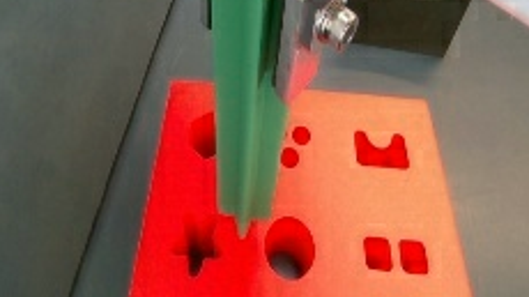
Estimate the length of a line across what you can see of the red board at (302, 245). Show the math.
Real size ≈ 22.7 cm
Edges: (141, 245), (458, 245)
Size in pixels = 458 - 141 = 317 px
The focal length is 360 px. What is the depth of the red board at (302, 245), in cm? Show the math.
Distance from the camera = focal length * real size / size in pixels = 360 * 22.7 / 317 = 25.8 cm
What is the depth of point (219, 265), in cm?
25.0
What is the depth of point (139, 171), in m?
0.343
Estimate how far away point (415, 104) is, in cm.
31.4
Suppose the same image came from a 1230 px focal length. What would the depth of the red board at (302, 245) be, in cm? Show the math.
Distance from the camera = focal length * real size / size in pixels = 1230 * 22.7 / 317 = 88.1 cm
